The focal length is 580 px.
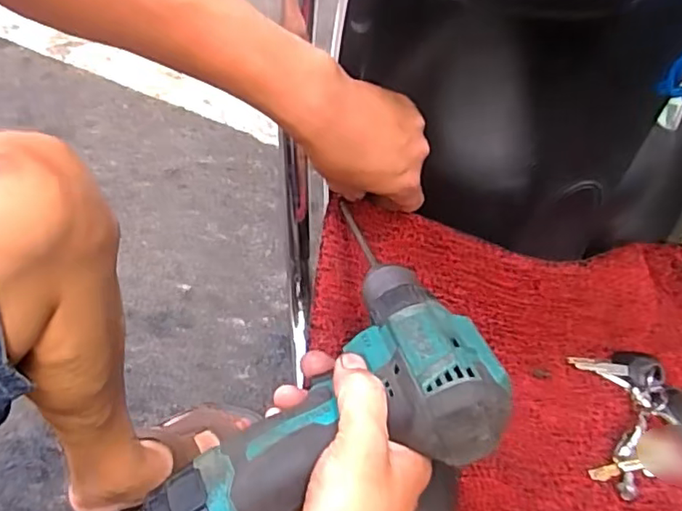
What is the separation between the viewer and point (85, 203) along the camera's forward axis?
0.385 m

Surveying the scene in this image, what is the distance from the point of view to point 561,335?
53.5 centimetres

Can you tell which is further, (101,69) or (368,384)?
(101,69)

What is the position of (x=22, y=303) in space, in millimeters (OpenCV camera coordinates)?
(-208, 31, 361)

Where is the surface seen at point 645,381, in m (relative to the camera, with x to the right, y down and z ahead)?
(0.262, 0.110, 0.530)

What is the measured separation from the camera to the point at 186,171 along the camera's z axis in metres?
1.100

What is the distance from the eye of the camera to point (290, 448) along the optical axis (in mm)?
305

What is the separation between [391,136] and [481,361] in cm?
17.5

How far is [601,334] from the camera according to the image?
0.562 meters

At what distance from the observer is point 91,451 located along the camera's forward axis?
0.555m

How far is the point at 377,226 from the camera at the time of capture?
51.1cm

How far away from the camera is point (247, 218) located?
3.424ft

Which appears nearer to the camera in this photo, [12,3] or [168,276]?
[12,3]

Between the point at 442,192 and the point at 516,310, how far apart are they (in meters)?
0.119

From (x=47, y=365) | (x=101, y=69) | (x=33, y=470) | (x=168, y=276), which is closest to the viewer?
(x=47, y=365)

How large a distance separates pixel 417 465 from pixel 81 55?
1.311 m

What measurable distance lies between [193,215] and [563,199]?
0.723 meters

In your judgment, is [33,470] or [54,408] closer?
[54,408]

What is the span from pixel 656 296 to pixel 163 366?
0.624 meters

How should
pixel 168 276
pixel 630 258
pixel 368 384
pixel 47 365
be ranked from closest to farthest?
1. pixel 368 384
2. pixel 47 365
3. pixel 630 258
4. pixel 168 276

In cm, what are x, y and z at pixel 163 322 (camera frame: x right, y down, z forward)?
(-27.5, 10.4, 87.6)

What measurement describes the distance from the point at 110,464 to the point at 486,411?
1.441 feet

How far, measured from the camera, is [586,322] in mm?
537
